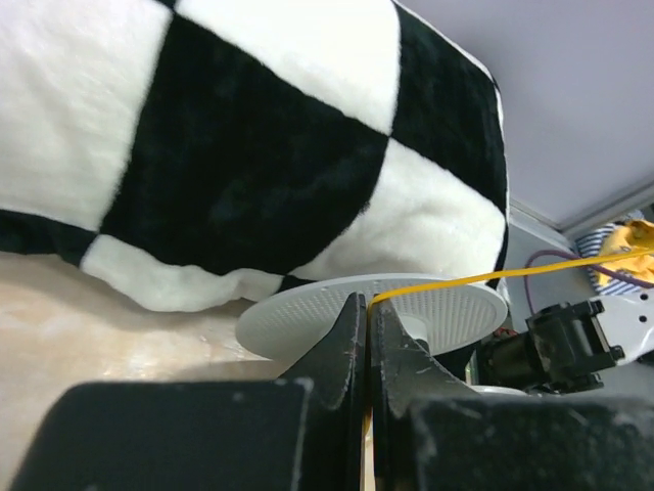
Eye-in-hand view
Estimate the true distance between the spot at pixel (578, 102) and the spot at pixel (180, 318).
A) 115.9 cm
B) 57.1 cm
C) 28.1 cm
B
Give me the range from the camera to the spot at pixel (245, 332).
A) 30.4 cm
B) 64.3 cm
A
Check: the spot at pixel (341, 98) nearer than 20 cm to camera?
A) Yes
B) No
B
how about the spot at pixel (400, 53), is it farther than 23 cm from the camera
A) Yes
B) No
A
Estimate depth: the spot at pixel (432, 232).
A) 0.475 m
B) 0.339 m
B
